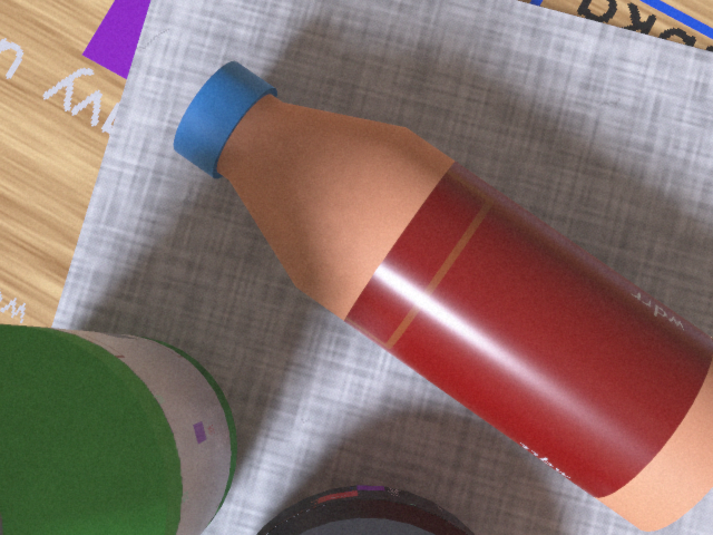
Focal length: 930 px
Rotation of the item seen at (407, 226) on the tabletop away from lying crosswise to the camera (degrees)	35 degrees
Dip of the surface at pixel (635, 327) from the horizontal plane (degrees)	29 degrees
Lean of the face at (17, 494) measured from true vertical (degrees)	35 degrees
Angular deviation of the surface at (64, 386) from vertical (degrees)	35 degrees
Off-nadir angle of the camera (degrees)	5 degrees
